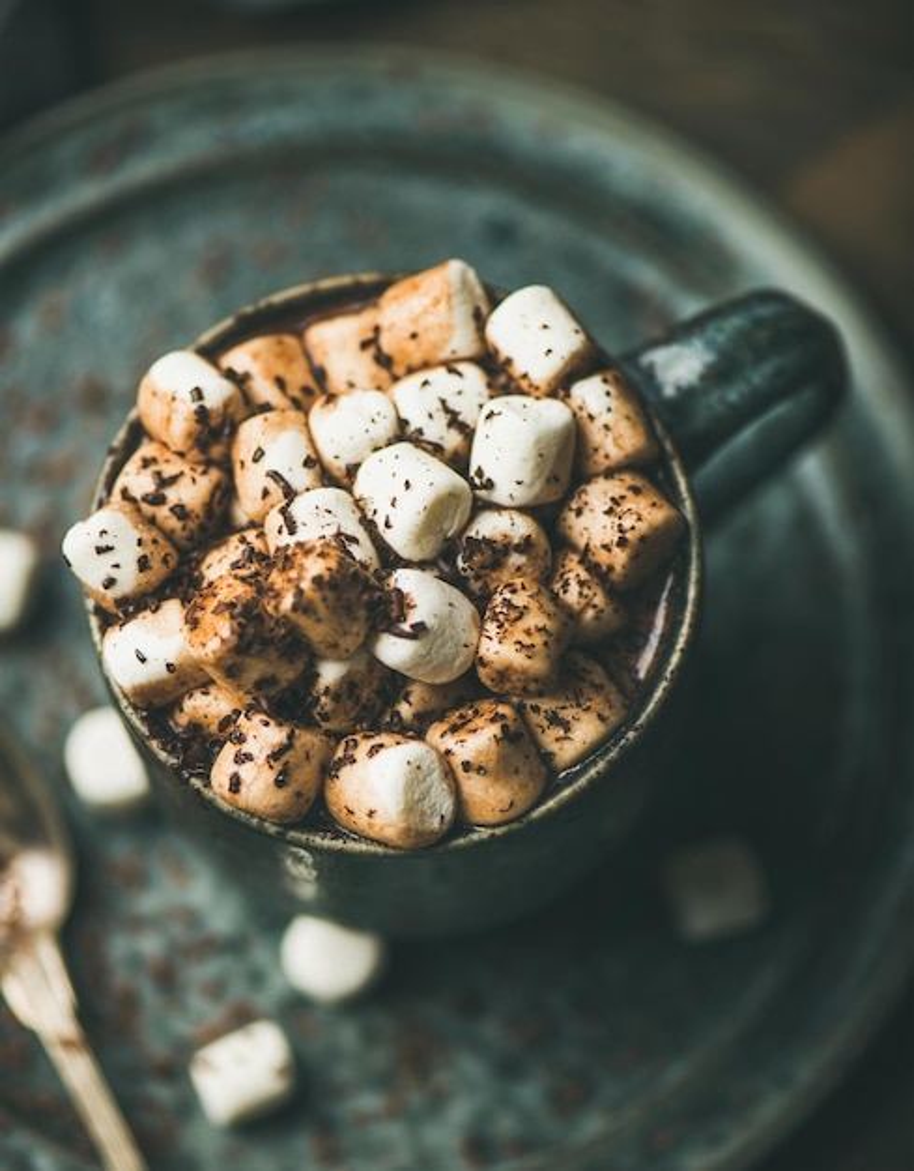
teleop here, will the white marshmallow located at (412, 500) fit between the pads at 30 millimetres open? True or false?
True

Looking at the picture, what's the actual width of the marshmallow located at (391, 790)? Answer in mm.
17

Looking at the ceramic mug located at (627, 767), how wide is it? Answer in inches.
3

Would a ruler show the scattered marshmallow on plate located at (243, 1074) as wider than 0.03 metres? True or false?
False

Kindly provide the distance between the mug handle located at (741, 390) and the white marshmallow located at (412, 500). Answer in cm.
6

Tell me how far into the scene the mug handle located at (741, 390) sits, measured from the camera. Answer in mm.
308

